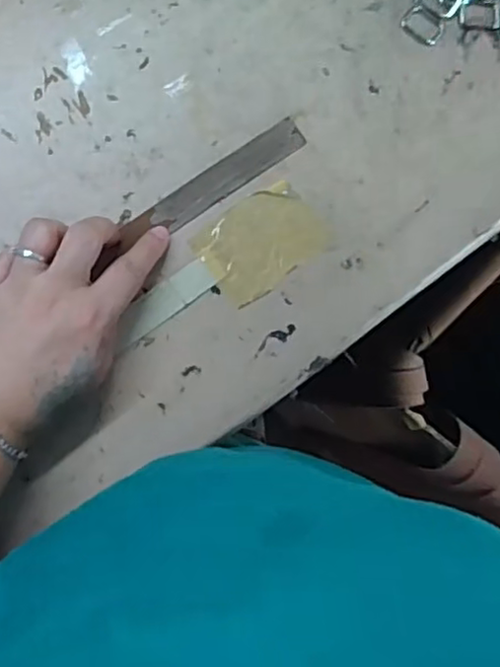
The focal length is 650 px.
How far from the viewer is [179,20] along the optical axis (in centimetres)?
37.7

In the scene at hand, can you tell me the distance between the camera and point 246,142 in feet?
1.255

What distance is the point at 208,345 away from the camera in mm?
379

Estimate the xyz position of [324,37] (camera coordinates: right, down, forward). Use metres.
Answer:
(0.048, -0.187, 0.394)

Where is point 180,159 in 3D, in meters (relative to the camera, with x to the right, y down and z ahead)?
(-0.041, -0.106, 0.377)

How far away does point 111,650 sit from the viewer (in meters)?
0.218

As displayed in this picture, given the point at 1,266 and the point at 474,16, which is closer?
the point at 1,266

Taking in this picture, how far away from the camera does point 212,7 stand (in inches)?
15.02

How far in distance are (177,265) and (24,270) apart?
0.298 ft

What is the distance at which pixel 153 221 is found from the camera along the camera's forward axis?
1.220ft

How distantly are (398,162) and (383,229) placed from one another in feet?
0.142

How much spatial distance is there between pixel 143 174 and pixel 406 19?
0.645ft

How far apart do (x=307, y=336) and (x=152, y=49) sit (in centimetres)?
19.8

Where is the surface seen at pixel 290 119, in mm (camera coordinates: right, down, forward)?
(25, -132, 387)

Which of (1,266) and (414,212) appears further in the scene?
(414,212)

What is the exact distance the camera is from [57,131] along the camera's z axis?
365mm

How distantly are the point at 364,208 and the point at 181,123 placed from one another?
12.1 centimetres

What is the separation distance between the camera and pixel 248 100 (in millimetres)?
384

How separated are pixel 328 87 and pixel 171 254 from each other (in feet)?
0.474

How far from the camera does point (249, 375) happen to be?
1.257ft
